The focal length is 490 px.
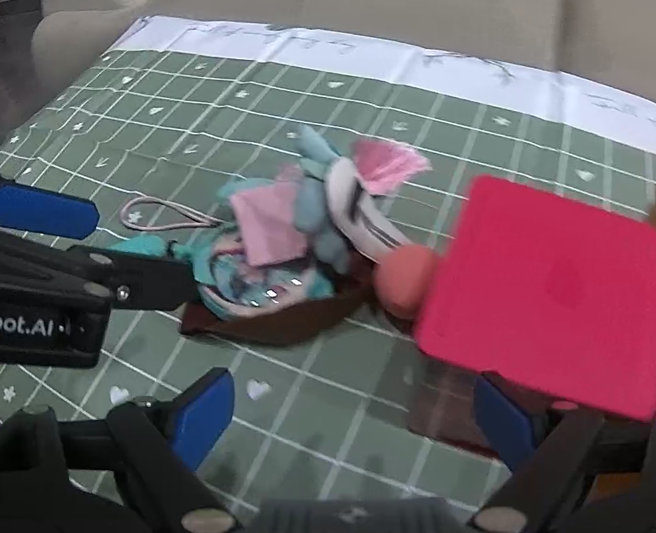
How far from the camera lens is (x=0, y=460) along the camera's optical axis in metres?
0.066

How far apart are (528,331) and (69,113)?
23.18 inches

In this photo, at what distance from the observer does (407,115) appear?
19.03 inches

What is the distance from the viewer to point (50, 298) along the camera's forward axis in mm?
109

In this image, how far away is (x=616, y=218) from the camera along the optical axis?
0.238 m

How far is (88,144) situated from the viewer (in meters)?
0.505

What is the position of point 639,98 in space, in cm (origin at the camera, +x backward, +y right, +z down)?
(-49.8, 37.8, -20.6)

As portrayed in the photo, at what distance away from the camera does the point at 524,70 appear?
52.7cm

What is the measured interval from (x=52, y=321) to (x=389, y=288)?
23.4 cm

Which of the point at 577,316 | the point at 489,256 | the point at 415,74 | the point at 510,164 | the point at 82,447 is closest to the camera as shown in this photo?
the point at 82,447

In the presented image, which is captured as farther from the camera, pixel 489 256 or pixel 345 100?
pixel 345 100

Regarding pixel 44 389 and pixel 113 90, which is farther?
pixel 113 90

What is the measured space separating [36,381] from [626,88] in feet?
2.285

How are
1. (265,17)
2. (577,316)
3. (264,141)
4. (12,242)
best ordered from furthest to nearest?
(265,17) → (264,141) → (577,316) → (12,242)

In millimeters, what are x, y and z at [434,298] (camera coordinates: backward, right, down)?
(-221, 48, 15)

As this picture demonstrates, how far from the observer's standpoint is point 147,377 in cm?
33.7

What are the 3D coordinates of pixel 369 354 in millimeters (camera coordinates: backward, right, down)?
(-334, 28, 59)

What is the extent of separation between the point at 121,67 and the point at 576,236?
619mm

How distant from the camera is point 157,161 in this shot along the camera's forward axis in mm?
473

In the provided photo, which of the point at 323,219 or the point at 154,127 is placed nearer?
the point at 323,219

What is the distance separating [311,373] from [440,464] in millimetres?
105

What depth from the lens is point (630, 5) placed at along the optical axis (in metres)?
0.622

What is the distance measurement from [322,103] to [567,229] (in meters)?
0.337
